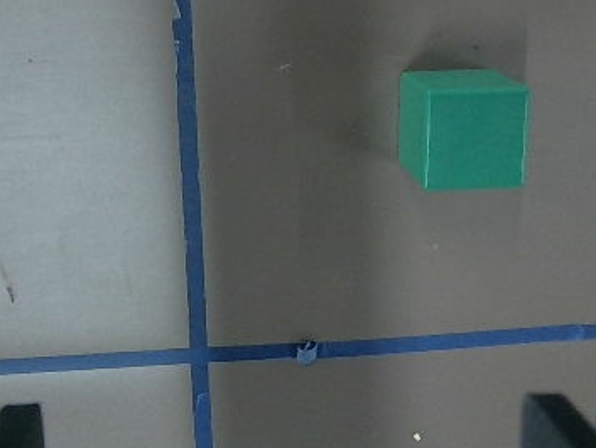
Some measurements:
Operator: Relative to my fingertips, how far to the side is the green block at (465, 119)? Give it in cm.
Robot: 10.7 centimeters to the right
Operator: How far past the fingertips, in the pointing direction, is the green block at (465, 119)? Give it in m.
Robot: 0.219 meters
